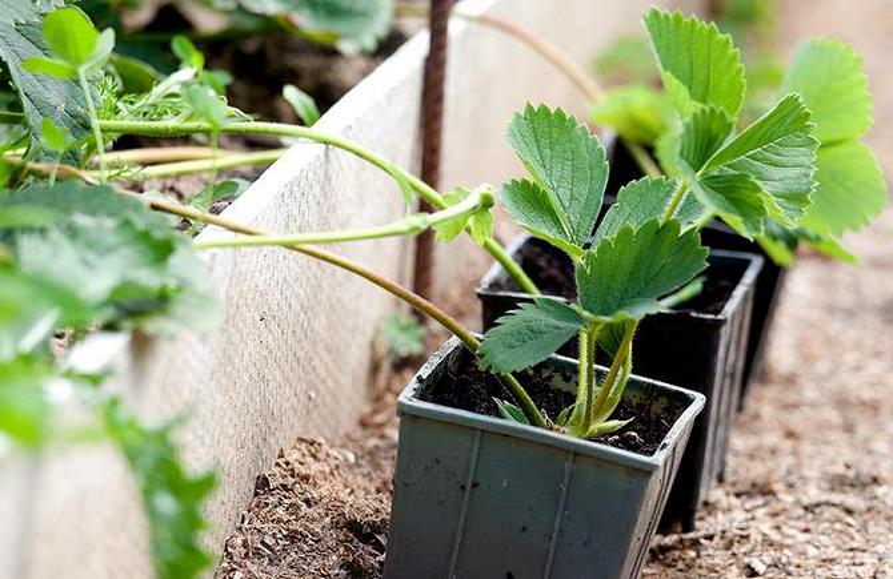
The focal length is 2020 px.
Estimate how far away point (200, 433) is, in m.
0.675
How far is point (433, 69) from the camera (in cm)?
92.4
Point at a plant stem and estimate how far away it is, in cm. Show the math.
Position in the image: (328, 141)
Endpoints: (100, 121), (536, 289)
Span in the image = √((536 − 100)² + (289 − 121)²) = 467 px
Actual span ≈ 16.7 cm
Distance = focal length × actual span / span in the image = 2020 × 16.7 / 467 = 72.2 cm
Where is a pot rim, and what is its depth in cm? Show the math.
Position in the image: (544, 435)
Endpoints: (400, 395), (680, 435)
Span in the image = √((680 − 400)² + (435 − 395)²) = 283 px
Actual span ≈ 9.3 cm
Distance = focal length × actual span / span in the image = 2020 × 9.3 / 283 = 66.4 cm
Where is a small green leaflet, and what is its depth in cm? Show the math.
Position in the image: (556, 177)
Endpoints: (544, 105), (572, 254)
Span in the image = √((572 − 544)² + (254 − 105)²) = 152 px
Actual span ≈ 5.3 cm
Distance = focal length × actual span / span in the image = 2020 × 5.3 / 152 = 70.4 cm
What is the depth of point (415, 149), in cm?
93.1
